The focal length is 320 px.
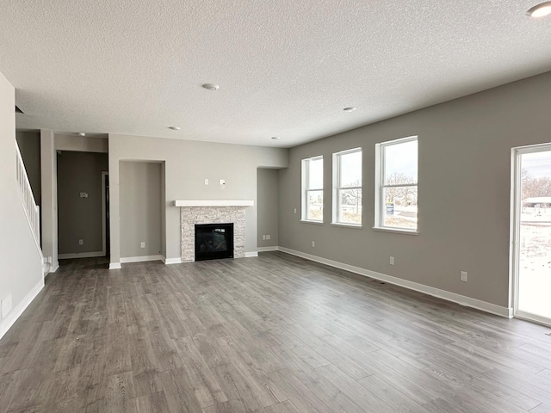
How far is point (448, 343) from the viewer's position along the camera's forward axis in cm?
295

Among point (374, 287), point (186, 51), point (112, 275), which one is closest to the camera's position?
point (186, 51)

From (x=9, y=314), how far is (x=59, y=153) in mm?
5055

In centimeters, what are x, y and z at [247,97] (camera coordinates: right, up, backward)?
(-36, 139, -412)

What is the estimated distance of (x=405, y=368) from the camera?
2.52 m

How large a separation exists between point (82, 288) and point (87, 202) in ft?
11.3

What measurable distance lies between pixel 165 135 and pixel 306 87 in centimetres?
375

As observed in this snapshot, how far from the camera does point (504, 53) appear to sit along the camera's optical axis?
288 centimetres

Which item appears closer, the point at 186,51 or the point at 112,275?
the point at 186,51

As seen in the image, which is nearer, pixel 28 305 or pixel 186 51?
pixel 186 51

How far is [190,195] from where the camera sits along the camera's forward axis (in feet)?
23.0

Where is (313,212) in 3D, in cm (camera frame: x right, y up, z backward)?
(88, -15, -740)

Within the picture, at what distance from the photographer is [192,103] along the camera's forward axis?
436 centimetres

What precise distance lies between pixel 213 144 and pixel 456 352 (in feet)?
19.6

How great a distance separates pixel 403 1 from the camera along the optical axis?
6.97 ft

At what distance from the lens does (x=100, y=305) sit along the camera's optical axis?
161 inches

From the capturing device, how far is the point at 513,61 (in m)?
3.04

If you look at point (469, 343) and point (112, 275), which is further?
point (112, 275)

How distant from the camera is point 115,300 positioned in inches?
168

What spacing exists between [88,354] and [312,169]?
5.73m

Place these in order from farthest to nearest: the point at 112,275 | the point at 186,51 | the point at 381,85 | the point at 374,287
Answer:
the point at 112,275 > the point at 374,287 > the point at 381,85 > the point at 186,51

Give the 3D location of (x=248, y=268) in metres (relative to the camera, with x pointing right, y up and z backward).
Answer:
(-0.53, -1.21, -6.33)

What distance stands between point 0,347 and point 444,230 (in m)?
5.03
